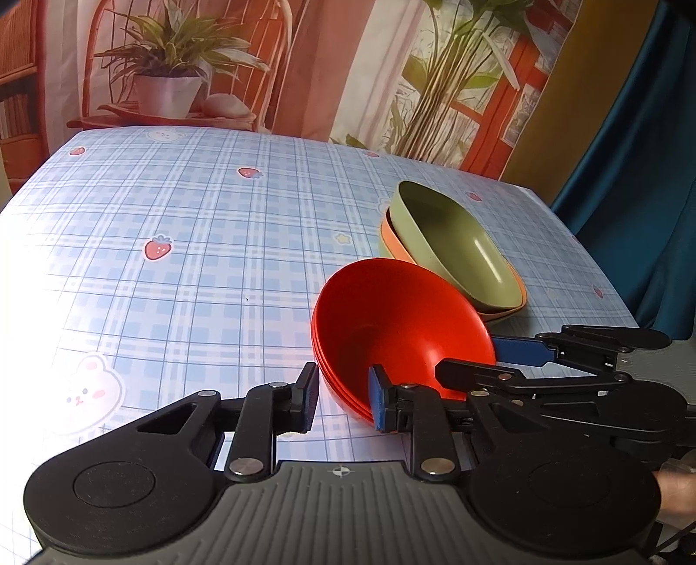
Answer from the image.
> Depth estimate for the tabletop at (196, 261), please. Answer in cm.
Maybe 22.9cm.
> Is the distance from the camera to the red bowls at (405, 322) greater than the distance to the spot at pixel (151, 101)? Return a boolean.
false
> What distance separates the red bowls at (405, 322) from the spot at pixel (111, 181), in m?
I get 0.315m.
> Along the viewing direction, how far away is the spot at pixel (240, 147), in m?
Roughly 0.369m from the viewpoint.
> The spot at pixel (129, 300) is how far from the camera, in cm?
About 18.8cm from the camera.
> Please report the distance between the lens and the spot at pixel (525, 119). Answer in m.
About 0.503m.
